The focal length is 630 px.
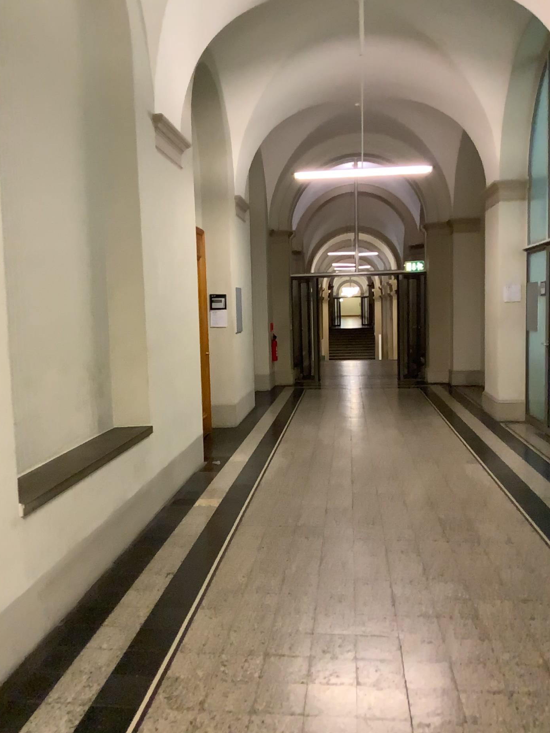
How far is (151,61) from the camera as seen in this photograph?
15.2 ft

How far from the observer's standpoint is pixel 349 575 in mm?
3606

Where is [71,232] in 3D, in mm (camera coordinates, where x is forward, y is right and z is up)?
(3959, -1293, 849)

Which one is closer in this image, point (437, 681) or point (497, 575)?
point (437, 681)

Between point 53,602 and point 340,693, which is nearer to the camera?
point 340,693

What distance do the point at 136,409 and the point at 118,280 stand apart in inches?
37.7

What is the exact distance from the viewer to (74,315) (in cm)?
399

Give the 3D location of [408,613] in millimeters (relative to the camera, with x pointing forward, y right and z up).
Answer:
(3149, 663, -1231)

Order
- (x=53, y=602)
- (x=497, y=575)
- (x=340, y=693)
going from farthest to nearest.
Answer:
1. (x=497, y=575)
2. (x=53, y=602)
3. (x=340, y=693)

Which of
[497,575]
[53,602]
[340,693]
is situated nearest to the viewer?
[340,693]

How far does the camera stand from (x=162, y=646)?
2.91 meters

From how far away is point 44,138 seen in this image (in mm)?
3527

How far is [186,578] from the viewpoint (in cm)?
364

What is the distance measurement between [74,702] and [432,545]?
2332 millimetres

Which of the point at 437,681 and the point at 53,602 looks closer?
the point at 437,681

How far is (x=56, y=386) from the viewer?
3.66m

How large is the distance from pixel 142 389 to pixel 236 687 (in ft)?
8.15

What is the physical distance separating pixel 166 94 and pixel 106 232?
1.31 metres

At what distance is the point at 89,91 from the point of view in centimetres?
431

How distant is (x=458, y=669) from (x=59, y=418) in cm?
249

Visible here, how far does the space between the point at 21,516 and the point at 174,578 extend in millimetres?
1133

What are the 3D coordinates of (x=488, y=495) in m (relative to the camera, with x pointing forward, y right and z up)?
(4.93, 1.66, -1.01)

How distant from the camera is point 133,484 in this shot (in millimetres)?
4378
